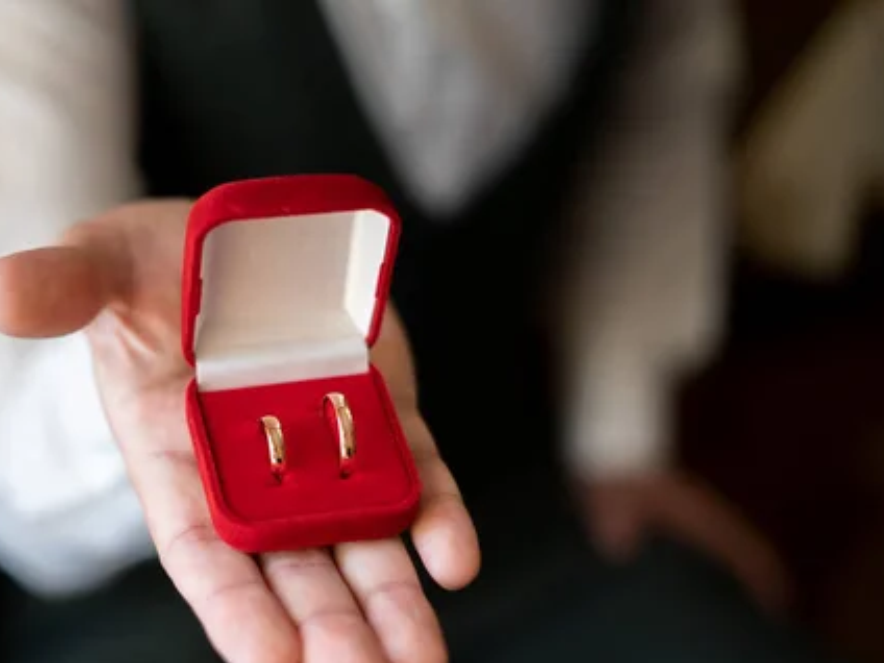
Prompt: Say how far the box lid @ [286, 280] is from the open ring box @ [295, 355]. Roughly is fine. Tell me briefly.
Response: approx 2 cm

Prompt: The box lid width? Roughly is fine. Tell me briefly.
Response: 6 cm or so.

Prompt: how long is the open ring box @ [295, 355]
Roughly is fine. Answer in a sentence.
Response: That's around 9 cm.

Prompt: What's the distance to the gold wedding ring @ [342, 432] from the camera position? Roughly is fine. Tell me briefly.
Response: Roughly 45 cm from the viewpoint.

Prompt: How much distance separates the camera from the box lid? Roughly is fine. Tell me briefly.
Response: Looks like 45 cm.

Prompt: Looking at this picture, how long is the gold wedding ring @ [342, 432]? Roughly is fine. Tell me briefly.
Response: close to 2 cm

